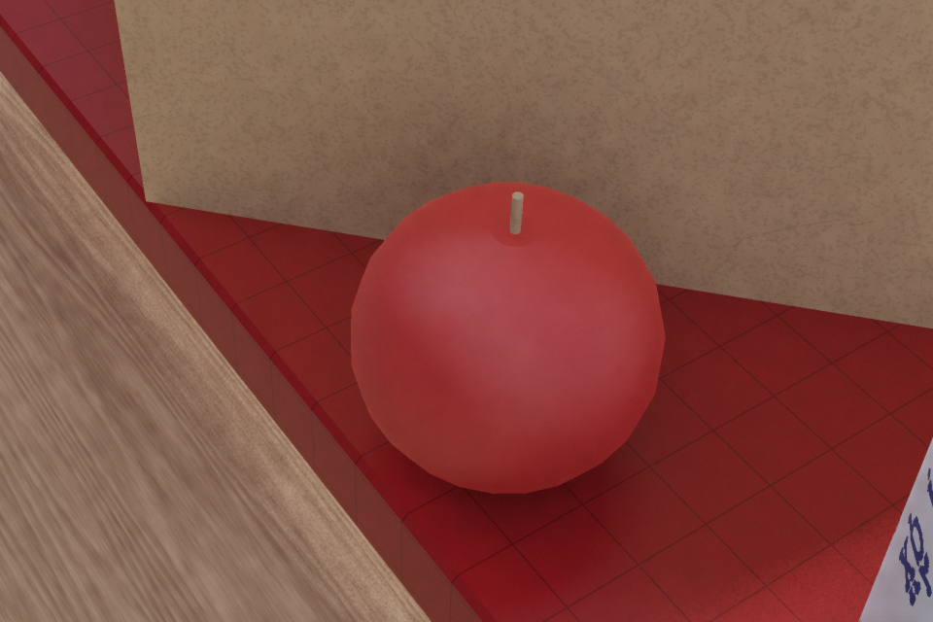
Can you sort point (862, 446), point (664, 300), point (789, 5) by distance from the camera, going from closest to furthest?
point (789, 5) < point (862, 446) < point (664, 300)

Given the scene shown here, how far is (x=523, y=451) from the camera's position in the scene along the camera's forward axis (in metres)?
0.328

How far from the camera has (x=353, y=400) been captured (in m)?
0.384

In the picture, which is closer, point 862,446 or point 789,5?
point 789,5

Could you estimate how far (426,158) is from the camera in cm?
40.3

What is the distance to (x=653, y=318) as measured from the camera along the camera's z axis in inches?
13.34

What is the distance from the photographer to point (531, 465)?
33.1 cm

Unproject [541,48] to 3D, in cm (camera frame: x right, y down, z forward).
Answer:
(1.9, -6.5, 37.0)

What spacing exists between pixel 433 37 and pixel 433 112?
0.024 m

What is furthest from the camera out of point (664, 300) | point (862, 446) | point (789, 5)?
point (664, 300)

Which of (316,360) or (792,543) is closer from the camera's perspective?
(792,543)

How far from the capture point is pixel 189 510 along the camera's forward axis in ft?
4.117

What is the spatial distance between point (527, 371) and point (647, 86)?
0.305 ft

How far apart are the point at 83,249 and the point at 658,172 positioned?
116.3 cm

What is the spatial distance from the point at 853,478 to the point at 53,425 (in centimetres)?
105.0

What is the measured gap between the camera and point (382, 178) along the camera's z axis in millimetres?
411

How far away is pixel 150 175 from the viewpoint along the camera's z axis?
428 mm

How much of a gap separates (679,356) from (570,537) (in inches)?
2.68

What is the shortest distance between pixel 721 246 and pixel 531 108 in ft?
0.216

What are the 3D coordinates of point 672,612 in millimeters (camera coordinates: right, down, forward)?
(47, 69, 343)

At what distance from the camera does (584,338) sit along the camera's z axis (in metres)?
0.322

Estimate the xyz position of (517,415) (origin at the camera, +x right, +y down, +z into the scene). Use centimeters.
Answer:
(1.1, 2.3, 32.2)

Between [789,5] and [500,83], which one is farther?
[500,83]
